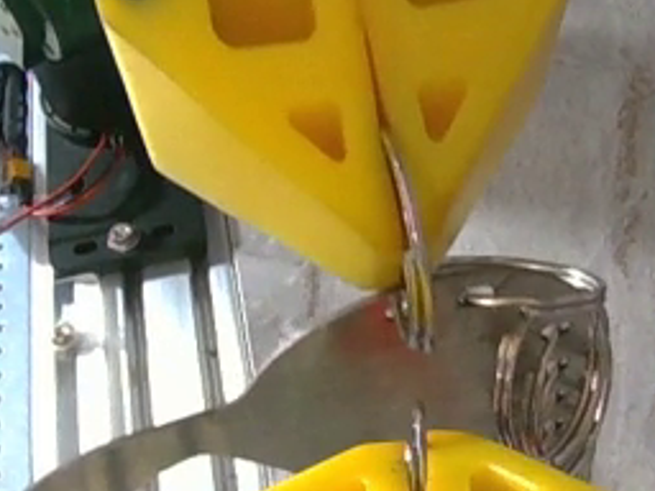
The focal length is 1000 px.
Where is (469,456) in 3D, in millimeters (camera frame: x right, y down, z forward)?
(12, 18, 89)

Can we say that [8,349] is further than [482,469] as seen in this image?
Yes

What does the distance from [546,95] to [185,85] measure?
1.377ft

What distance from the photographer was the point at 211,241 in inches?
18.41

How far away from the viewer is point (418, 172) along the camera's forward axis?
3.83 inches

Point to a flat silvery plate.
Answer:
(275,420)

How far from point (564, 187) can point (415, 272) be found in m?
0.378

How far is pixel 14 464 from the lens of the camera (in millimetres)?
421

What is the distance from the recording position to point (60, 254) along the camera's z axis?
465 millimetres

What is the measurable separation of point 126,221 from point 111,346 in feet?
0.194

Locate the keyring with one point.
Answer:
(415, 254)

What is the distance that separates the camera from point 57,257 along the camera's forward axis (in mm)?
464

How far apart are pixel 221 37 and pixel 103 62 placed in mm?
346

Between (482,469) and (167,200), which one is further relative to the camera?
(167,200)

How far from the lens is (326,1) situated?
97 mm

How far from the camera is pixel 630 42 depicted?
50.7 cm

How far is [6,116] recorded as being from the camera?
522 mm

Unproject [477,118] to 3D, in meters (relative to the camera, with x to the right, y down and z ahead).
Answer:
(0.015, -0.013, 0.098)
